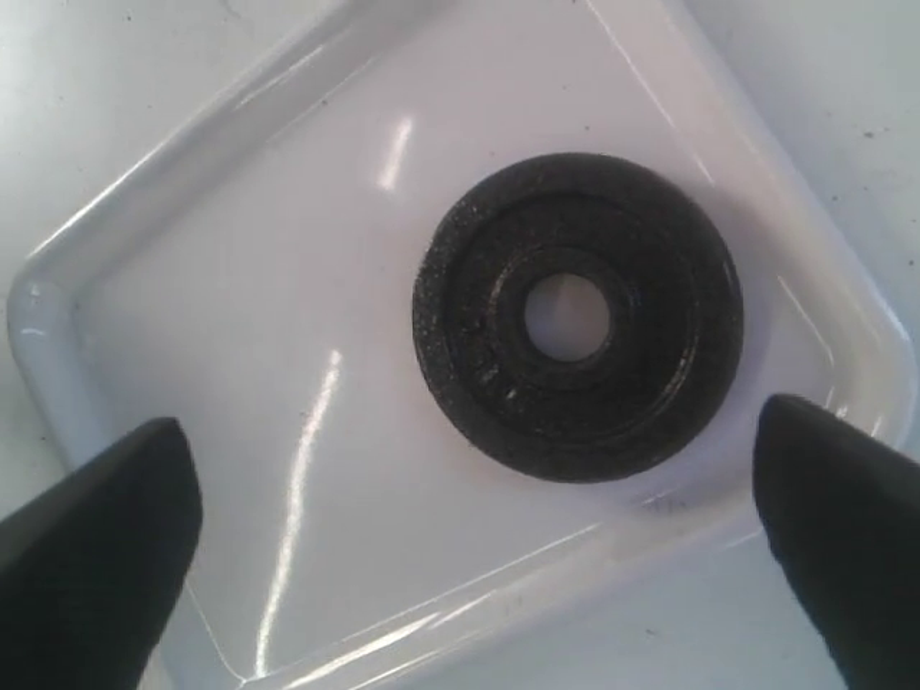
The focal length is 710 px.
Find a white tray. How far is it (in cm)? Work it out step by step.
Position in the image: (259, 360)
Endpoints: (302, 35), (588, 603)
Apparent size = sqrt((588 - 302)**2 + (603 - 35)**2) = 636 px
Physical size ~ 21.2 cm
Distance = focal length * physical size / apparent size = 710 * 21.2 / 636 = 23.7 cm
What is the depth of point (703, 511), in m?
0.203
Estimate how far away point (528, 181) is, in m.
0.203
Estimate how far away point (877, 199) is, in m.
0.196
